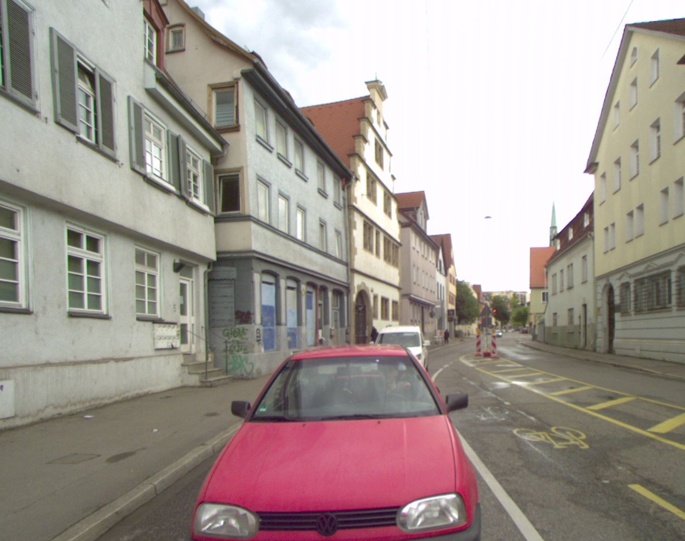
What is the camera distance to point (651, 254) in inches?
732

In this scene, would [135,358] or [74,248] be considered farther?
[135,358]

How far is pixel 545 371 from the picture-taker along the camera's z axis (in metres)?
16.6

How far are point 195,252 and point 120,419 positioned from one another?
5.50 metres

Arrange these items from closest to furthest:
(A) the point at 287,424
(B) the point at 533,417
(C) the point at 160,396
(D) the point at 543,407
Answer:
(A) the point at 287,424, (B) the point at 533,417, (D) the point at 543,407, (C) the point at 160,396

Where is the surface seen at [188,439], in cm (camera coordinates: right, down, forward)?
(-227, 256, 692)

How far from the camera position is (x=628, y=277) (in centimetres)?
2128

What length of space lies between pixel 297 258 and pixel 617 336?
671 inches

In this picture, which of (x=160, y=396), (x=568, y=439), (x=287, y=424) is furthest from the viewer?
(x=160, y=396)

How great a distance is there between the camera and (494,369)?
17.8m

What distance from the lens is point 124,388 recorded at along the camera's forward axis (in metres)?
9.82

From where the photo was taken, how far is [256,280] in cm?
1491

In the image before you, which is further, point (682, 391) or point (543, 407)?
point (682, 391)

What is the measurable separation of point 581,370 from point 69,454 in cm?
1688

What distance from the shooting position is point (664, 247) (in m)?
17.5

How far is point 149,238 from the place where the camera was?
36.2 feet

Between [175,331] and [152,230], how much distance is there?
2.62 meters

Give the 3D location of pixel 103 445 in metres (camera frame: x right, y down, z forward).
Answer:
(-3.38, 2.51, 6.73)

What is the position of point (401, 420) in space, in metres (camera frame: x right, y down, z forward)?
(0.54, 1.36, 4.00)

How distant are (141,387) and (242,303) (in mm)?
4669

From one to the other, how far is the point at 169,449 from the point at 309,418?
9.97 feet

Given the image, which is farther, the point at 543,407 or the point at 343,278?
the point at 343,278

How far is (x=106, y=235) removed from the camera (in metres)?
9.95
